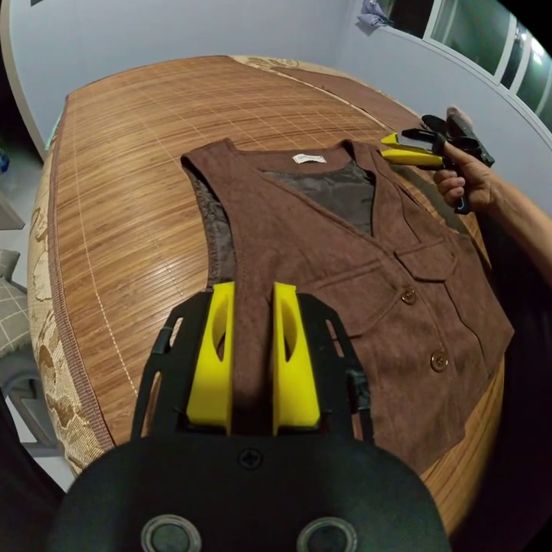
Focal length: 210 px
Point column 101, row 415 appears at a camera distance of ten centimetres.
In camera coordinates, point column 154, row 328 has a depth of fifteen centimetres.
The camera depth at point column 98, row 221 is eighteen centimetres.
